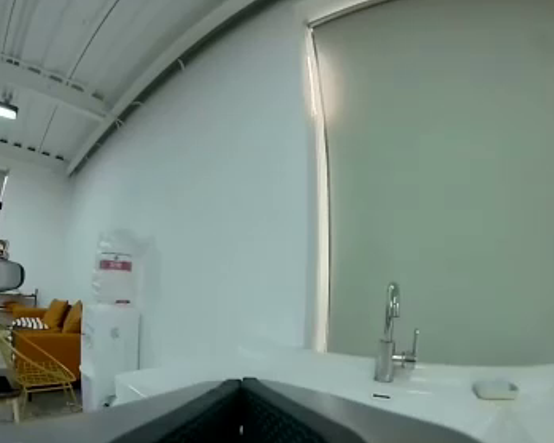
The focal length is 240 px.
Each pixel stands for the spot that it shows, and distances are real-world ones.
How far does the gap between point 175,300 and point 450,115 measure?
1465 millimetres

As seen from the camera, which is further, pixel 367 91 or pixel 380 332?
pixel 367 91

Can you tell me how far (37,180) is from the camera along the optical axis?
275.5 centimetres

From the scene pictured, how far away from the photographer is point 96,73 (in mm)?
1800

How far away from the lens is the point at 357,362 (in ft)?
2.070

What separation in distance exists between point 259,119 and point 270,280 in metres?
0.737

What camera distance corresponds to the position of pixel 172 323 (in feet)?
3.533

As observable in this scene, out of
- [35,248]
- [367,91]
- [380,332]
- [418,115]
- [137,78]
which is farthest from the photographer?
[35,248]

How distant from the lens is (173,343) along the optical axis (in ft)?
3.395

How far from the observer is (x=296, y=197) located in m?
0.897

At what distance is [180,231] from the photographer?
121.6cm

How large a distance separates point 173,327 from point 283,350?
2.123ft

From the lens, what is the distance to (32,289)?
7.943ft

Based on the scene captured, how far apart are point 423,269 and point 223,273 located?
29.98 inches

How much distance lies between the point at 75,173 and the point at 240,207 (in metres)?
3.924

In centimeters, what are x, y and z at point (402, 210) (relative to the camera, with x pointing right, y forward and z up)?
(45.4, 84.9, 4.9)

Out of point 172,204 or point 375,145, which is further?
point 172,204

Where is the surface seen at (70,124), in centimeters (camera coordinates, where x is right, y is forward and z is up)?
(-258.2, 241.5, 137.0)

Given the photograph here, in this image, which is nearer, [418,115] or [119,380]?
[119,380]

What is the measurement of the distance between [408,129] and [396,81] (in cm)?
26.2

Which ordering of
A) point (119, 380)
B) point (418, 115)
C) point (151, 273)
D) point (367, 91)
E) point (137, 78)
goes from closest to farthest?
1. point (119, 380)
2. point (418, 115)
3. point (367, 91)
4. point (151, 273)
5. point (137, 78)

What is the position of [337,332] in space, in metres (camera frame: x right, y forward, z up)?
(0.235, 0.839, -0.408)

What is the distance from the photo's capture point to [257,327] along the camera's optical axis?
82.6cm
